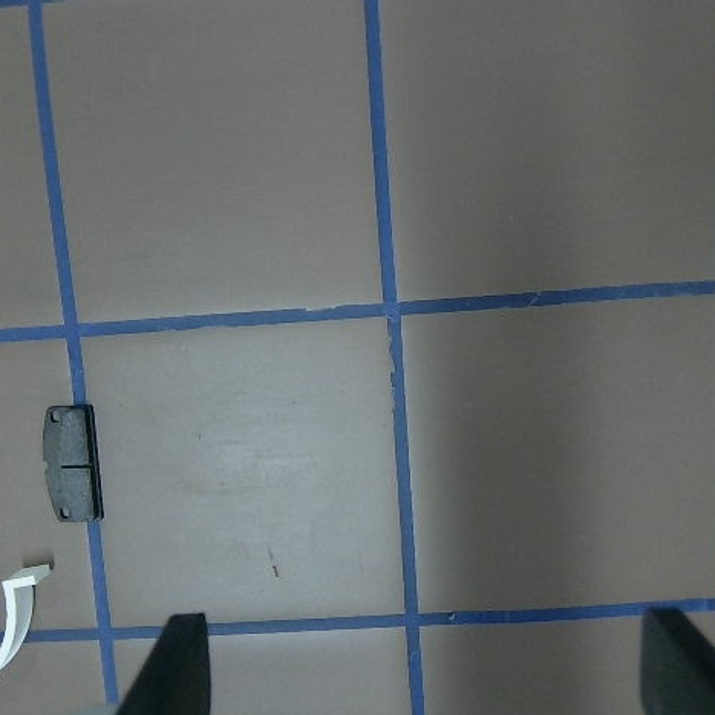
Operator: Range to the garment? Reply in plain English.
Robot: This photo doesn't show any garment.
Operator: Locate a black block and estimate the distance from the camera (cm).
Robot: (74, 461), 53.2 centimeters
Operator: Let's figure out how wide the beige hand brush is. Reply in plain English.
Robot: This photo doesn't show any beige hand brush.
